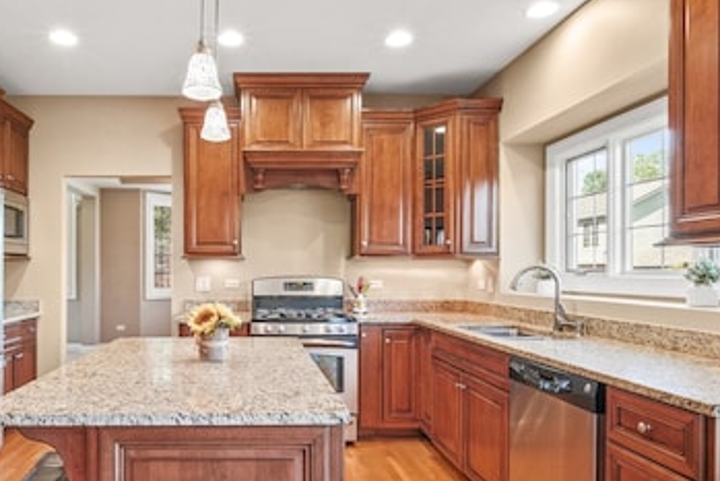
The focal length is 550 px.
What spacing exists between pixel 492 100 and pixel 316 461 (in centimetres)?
352

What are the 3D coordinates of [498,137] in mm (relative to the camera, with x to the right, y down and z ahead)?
(953, -735, 4378)

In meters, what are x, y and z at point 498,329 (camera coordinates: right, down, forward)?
(0.83, 0.58, 3.69)

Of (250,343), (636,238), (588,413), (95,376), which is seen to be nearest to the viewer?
(95,376)

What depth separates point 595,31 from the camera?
3224 mm

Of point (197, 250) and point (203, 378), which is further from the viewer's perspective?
point (197, 250)

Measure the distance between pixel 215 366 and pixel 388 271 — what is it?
281 centimetres

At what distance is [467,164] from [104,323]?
5160mm

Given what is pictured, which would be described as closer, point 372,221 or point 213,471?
point 213,471

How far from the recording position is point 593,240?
382cm

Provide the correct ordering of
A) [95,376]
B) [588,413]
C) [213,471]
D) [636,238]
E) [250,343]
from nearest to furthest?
1. [213,471]
2. [95,376]
3. [588,413]
4. [250,343]
5. [636,238]

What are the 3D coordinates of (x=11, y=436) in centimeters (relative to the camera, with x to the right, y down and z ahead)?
(-260, 146, 357)

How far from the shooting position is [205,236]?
162 inches

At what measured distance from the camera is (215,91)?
196 cm

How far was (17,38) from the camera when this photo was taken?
10.3 feet

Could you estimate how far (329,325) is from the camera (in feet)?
12.9

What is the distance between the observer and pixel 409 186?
14.6 ft

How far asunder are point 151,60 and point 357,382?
266 cm

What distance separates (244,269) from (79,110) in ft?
6.18

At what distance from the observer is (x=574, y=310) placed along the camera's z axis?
3.36 meters

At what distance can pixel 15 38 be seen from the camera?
3.14m

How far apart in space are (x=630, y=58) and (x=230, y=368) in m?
2.39

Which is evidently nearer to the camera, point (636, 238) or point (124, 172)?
point (636, 238)
